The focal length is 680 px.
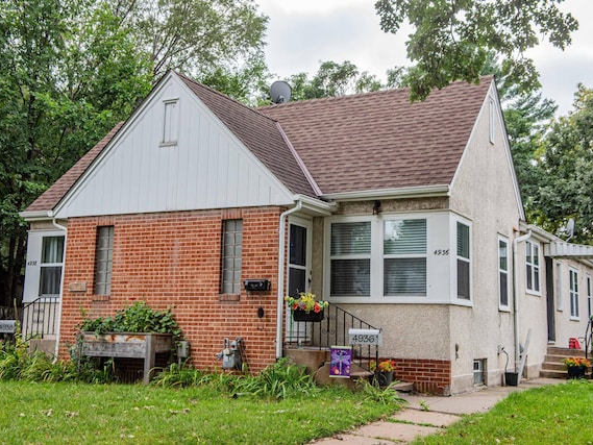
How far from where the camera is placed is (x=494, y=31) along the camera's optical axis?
1011 cm

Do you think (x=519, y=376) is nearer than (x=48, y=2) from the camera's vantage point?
Yes

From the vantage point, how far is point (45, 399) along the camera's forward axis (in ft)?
30.3

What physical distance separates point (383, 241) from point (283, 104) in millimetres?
6061

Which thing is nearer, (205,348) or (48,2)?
(205,348)

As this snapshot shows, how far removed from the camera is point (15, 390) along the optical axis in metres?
10.2

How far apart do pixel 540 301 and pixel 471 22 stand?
992 cm

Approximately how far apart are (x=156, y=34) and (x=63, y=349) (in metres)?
19.9

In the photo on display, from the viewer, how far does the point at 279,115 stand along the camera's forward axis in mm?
16484

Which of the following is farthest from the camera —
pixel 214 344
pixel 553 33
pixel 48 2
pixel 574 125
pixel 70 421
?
pixel 574 125

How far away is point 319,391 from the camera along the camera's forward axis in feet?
33.5

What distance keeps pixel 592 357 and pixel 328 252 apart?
7.95m

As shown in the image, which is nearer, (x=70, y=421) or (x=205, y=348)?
(x=70, y=421)

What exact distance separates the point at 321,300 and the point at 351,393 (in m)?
2.53

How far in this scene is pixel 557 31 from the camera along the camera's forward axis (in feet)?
32.0

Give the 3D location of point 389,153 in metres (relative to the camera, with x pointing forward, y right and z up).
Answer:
(13.21, 1.80, 1.33)

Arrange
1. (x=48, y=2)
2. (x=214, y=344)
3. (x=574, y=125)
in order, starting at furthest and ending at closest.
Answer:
1. (x=574, y=125)
2. (x=48, y=2)
3. (x=214, y=344)

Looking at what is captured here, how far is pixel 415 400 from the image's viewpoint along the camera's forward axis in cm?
1062

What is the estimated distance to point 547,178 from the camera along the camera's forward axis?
2598cm

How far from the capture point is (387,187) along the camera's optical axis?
12.2 metres

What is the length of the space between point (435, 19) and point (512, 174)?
7.57m

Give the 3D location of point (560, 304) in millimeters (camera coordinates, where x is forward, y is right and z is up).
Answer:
(19443, 7513, -2346)

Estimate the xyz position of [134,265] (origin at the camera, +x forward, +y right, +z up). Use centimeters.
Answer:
(1292, -306, -81)
